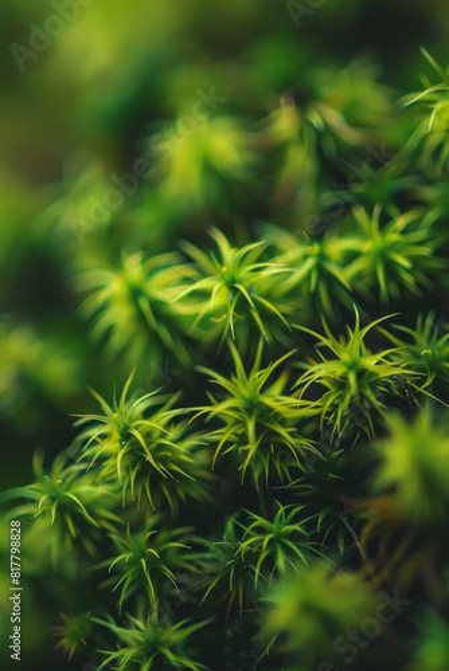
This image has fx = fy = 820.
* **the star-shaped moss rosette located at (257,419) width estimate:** 1.5 cm.
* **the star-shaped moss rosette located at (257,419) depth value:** 8.4 cm.
